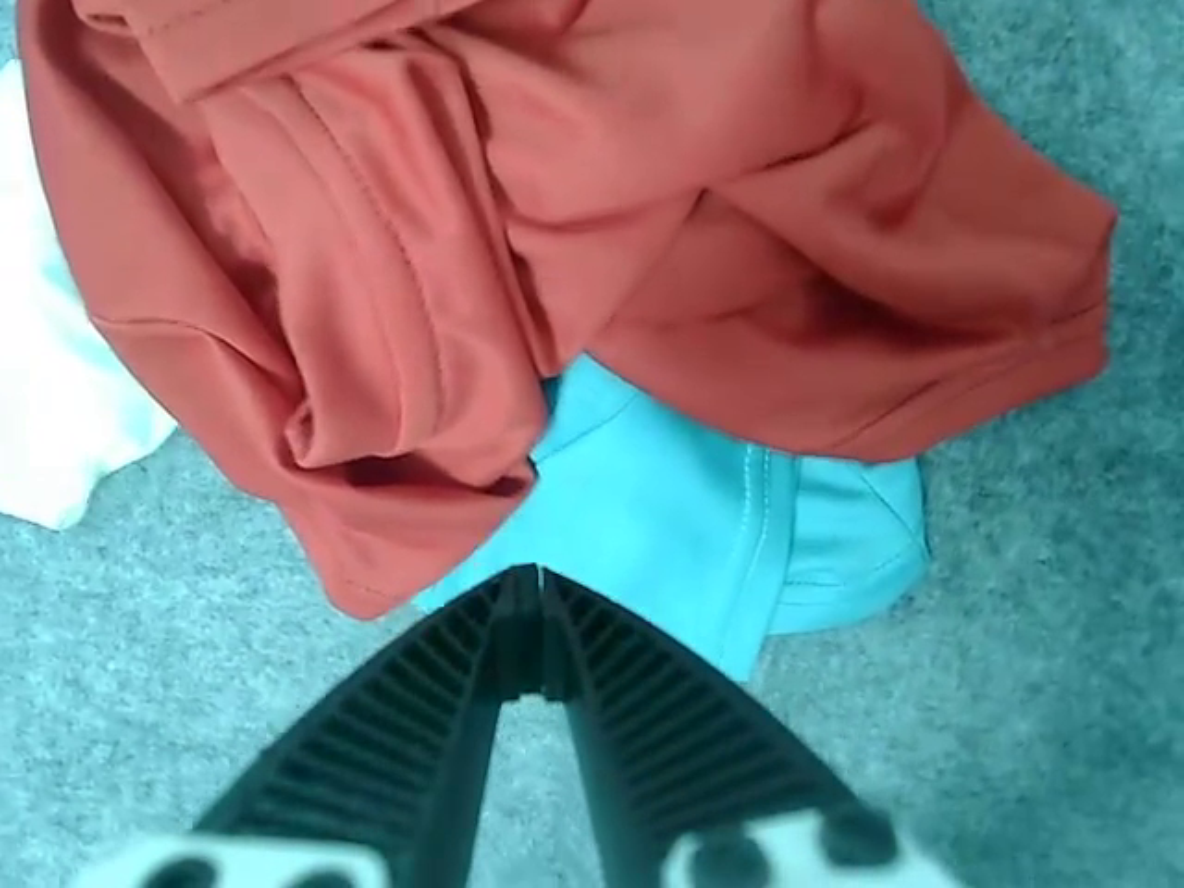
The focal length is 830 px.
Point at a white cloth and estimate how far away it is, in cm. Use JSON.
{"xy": [47, 398], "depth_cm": 23.4}
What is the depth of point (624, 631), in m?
0.11
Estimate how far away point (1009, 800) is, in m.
0.25
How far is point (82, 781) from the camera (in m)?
0.28
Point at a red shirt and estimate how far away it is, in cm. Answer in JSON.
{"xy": [555, 222], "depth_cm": 16.1}
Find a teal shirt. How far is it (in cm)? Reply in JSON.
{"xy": [683, 518], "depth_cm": 21.2}
